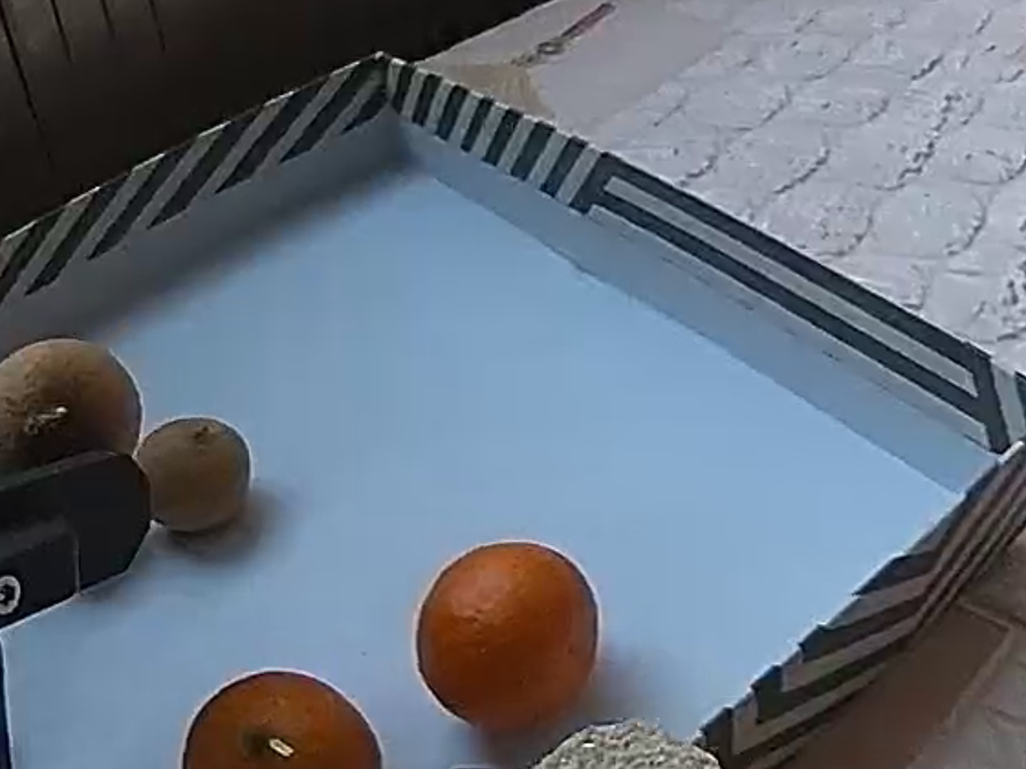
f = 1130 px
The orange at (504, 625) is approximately 29 mm in width.
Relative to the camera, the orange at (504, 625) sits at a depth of 176 mm.
